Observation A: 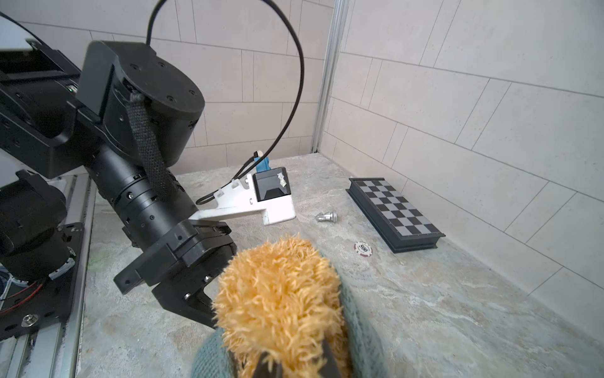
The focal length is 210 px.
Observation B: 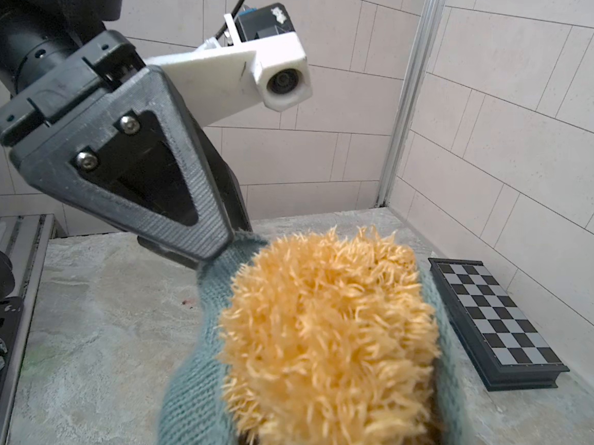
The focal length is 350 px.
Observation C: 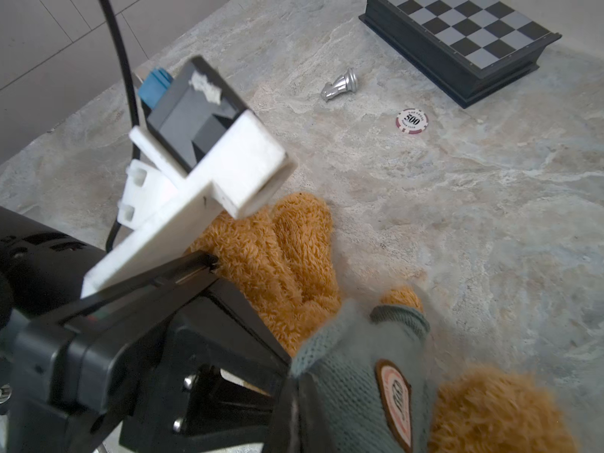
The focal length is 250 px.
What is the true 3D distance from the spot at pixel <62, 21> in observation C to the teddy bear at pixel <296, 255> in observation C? 54.7 cm
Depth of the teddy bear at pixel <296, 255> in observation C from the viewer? 22.8 cm
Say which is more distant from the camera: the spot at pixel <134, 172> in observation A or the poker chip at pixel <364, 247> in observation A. The poker chip at pixel <364, 247> in observation A
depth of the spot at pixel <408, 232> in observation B 81.6 cm
